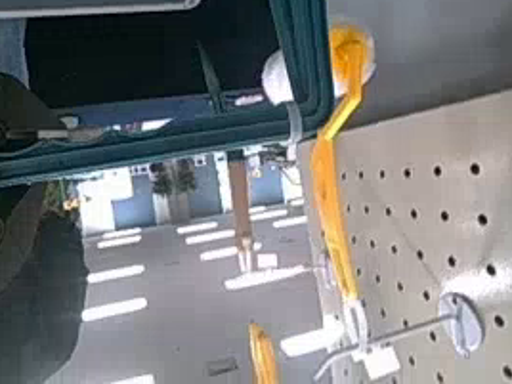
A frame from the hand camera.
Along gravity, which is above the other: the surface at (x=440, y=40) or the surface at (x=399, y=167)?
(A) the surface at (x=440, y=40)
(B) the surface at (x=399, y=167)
(B)

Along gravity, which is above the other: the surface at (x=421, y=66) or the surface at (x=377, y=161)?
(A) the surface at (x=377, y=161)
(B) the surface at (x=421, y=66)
(A)

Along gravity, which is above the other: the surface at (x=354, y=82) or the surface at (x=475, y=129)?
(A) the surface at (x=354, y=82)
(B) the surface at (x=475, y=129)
(A)

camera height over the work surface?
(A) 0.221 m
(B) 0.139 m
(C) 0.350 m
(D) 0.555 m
(A)

